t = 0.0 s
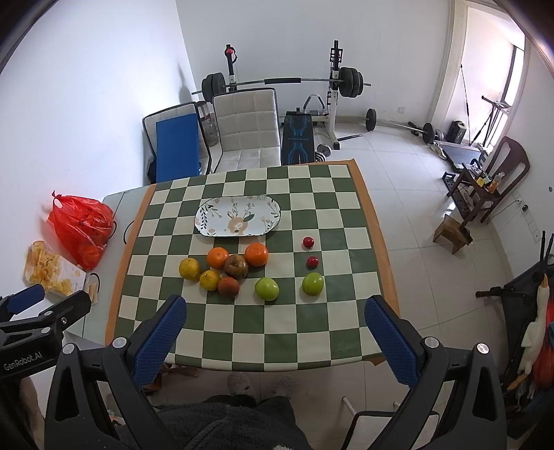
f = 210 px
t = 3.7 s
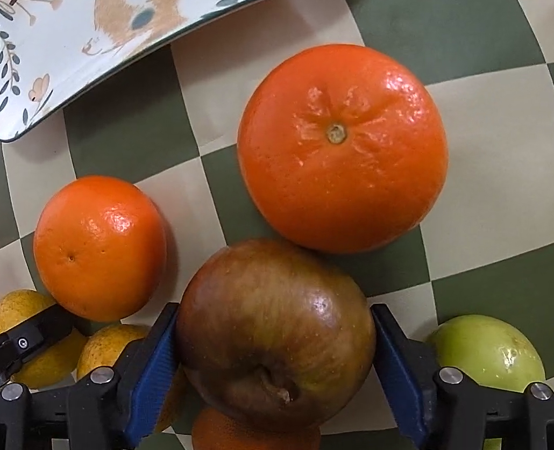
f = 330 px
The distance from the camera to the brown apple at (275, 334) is 0.3 feet.
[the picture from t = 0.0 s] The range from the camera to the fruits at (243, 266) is 1.7 feet.
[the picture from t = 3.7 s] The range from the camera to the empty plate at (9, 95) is 0.5 feet.
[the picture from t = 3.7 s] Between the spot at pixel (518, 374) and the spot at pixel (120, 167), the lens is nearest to the spot at pixel (518, 374).
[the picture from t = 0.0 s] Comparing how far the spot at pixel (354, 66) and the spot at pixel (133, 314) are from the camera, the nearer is the spot at pixel (133, 314).
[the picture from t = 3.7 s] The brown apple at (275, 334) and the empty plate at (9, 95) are 0.7 feet apart.
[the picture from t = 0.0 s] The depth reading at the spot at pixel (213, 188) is 2.5 feet.
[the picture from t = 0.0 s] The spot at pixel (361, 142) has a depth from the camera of 6.8 feet.
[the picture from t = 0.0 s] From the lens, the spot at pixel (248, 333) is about 1.6 feet away.
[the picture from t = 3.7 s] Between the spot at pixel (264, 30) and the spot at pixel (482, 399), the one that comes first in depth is the spot at pixel (482, 399).
